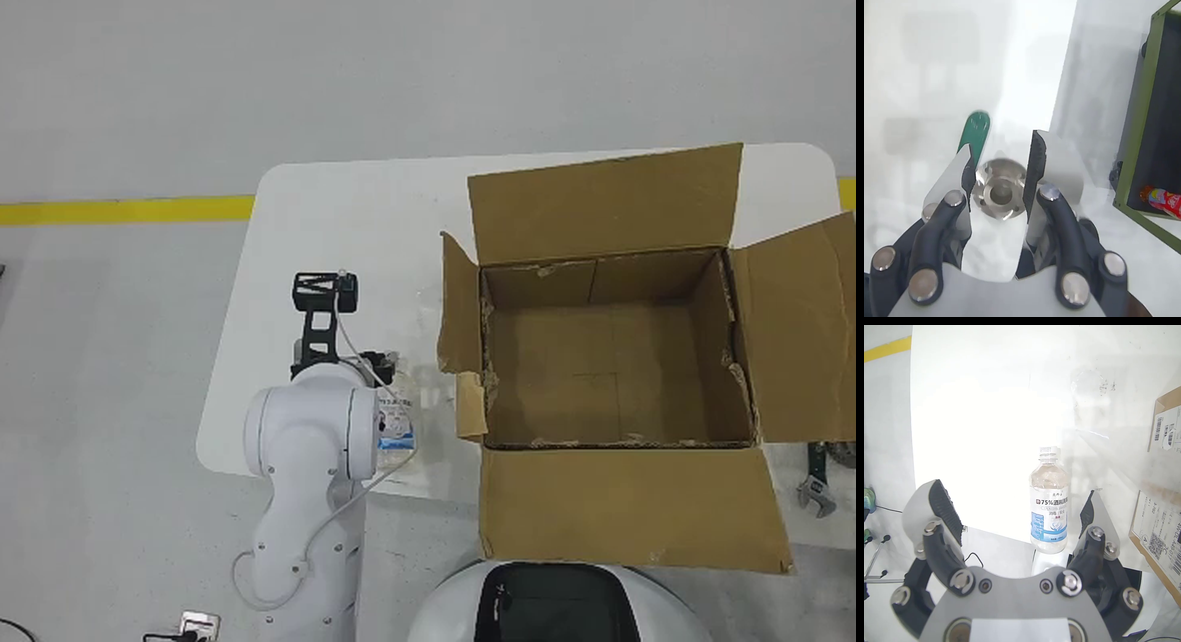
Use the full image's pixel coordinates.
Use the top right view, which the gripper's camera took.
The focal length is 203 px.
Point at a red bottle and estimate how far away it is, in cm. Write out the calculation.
Location: (1170, 201)
Endpoints: (1167, 214), (1173, 193)
Apparent size = √((1173 − 1167)² + (214 − 193)²) = 22 px
Real size ≈ 6.0 cm
Distance from the camera = focal length × real size ÷ apparent size = 203 × 6.0 ÷ 22 = 55.4 cm
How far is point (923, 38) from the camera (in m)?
0.18
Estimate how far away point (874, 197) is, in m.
0.19
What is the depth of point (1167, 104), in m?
0.62
